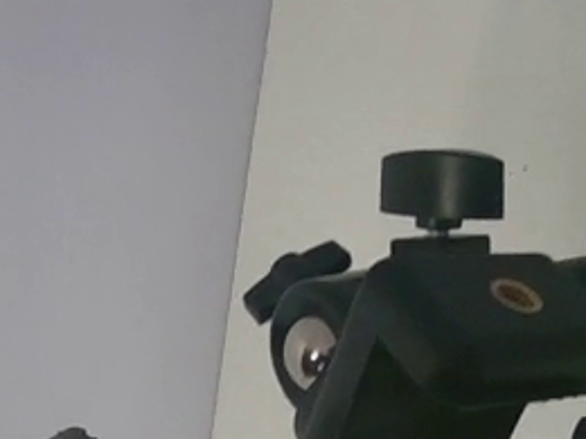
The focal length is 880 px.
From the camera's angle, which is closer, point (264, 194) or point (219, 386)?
point (264, 194)

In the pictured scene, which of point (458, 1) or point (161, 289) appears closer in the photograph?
point (458, 1)

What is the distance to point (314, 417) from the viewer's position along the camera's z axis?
13.4 centimetres

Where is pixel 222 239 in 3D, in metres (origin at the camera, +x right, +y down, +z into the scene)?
(-0.040, 0.012, 0.504)

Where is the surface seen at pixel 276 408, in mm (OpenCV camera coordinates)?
(-10, 109, 497)

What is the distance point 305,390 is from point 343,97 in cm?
28.9

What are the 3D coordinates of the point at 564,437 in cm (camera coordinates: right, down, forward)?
(10.6, 8.5, 33.1)

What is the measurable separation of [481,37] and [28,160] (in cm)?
21.3

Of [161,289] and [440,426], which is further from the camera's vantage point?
[161,289]

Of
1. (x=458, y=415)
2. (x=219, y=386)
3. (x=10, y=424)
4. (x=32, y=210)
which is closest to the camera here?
(x=458, y=415)

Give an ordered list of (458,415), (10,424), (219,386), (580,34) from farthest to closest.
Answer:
(219,386) → (10,424) → (580,34) → (458,415)

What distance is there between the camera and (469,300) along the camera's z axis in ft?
0.376

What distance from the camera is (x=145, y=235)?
47.4 cm

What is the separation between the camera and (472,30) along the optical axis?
1.178 feet

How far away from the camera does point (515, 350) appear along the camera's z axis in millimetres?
110

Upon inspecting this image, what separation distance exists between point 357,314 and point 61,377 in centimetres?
38.7

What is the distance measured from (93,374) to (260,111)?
0.172 metres

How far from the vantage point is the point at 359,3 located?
1.354 feet

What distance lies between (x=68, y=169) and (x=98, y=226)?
0.035 m

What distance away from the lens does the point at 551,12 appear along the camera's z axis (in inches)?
12.86

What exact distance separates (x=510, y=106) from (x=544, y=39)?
0.093ft

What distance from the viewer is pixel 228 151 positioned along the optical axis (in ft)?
1.588

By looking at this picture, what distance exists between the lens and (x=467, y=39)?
360 mm
